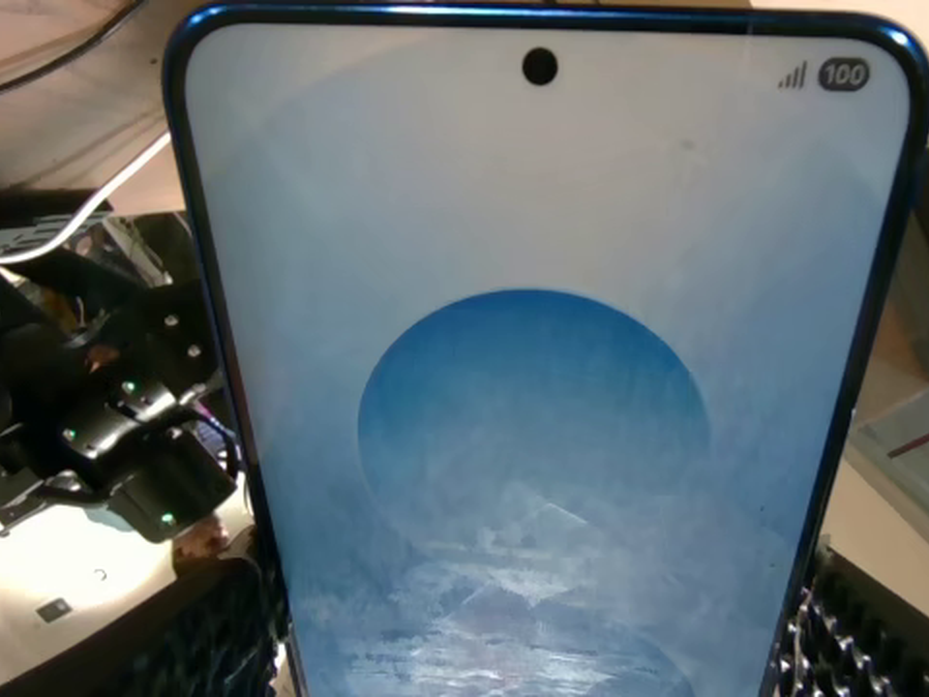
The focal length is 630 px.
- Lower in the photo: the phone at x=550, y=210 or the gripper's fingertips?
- The gripper's fingertips.
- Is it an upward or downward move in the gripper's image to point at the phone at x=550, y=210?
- Up.
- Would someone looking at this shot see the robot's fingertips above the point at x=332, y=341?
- No.
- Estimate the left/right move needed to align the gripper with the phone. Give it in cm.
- Right by 0.2 cm.
